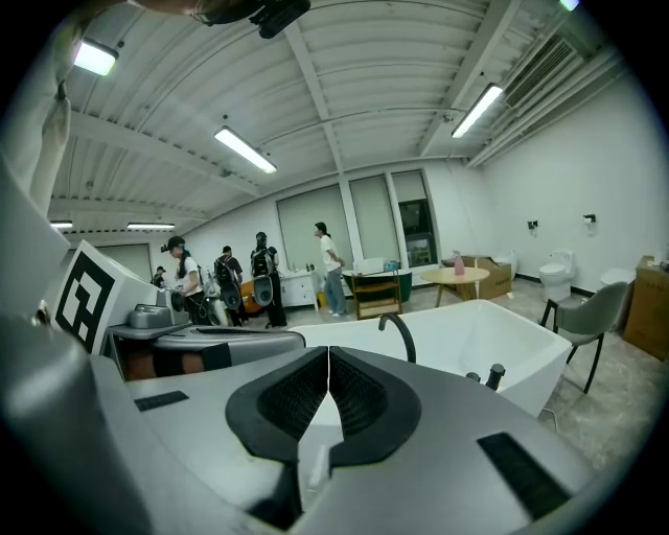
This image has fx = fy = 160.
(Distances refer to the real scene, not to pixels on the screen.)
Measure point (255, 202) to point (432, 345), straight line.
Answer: 407cm
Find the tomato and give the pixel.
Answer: Tomato not found
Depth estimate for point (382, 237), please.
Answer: 313cm
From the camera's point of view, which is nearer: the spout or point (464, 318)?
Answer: The spout
